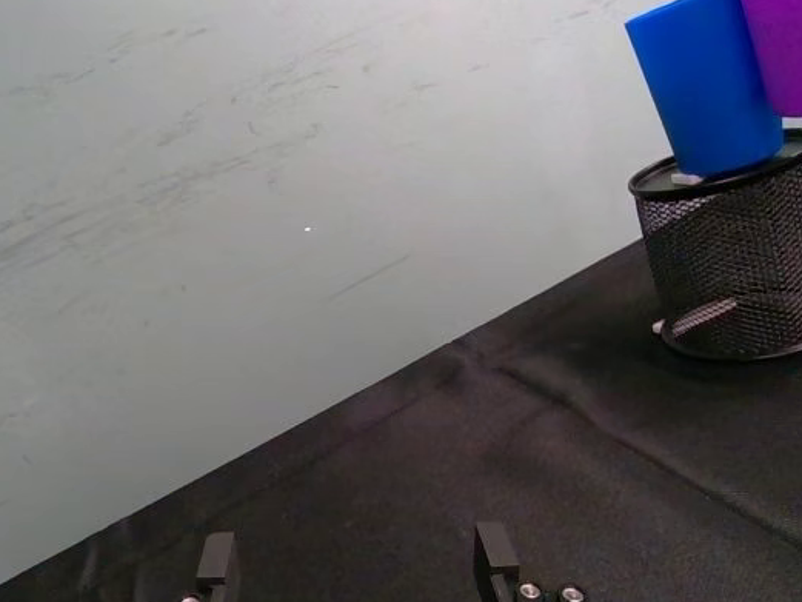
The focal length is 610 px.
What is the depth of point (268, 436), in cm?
77.4
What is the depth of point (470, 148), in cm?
75.0
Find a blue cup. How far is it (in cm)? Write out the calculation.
Location: (693, 45)
Endpoints: (678, 0), (742, 168)
Apparent size = √((742 - 678)² + (168 - 0)²) = 180 px
Real size ≈ 8.1 cm
Depth = focal length × real size / apparent size = 610 × 8.1 / 180 = 27.4 cm
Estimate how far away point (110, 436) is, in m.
0.704
